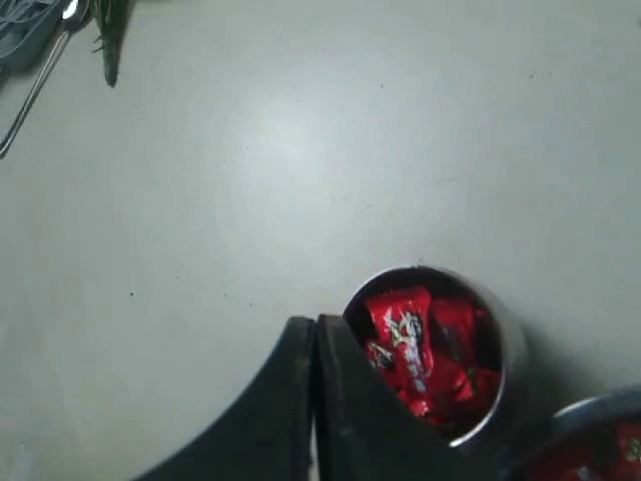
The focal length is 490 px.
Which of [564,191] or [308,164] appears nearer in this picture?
[564,191]

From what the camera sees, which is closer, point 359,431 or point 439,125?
point 359,431

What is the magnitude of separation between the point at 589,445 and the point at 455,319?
0.08 m

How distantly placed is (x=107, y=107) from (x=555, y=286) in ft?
1.24

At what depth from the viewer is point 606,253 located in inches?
9.13

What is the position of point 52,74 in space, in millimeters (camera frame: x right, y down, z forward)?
(-262, -141, 490)

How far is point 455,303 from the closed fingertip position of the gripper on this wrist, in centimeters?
8.4

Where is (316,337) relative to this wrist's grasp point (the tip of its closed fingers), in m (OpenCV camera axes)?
(0.000, -0.007, -0.018)

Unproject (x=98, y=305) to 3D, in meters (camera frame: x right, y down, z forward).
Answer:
(-0.165, 0.065, 0.373)

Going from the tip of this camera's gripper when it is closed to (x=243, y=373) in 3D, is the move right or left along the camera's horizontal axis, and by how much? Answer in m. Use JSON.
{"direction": "left", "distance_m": 0.045}

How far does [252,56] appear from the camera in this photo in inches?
14.54

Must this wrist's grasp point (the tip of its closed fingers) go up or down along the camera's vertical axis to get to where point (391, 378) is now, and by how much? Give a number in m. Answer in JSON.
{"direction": "down", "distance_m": 0.027}

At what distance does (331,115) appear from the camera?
323 mm

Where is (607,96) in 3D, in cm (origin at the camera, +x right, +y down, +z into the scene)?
(14.5, -6.1, 25.0)

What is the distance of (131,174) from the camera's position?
0.40m

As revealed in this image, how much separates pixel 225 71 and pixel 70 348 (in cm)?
23.9

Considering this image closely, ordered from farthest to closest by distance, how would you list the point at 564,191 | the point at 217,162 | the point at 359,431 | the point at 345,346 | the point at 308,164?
1. the point at 217,162
2. the point at 308,164
3. the point at 564,191
4. the point at 345,346
5. the point at 359,431

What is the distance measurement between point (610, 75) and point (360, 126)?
0.445ft

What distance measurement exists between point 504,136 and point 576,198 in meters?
0.05

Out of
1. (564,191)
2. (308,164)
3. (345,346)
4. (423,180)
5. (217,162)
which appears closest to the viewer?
(345,346)

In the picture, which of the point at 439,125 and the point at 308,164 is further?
the point at 308,164

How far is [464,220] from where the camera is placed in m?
0.27

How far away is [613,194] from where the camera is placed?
0.778ft

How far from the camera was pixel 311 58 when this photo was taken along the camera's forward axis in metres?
0.34

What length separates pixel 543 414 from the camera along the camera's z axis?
22.6cm

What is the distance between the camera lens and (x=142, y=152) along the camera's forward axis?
39.7 centimetres

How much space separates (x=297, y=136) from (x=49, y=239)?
24.3cm
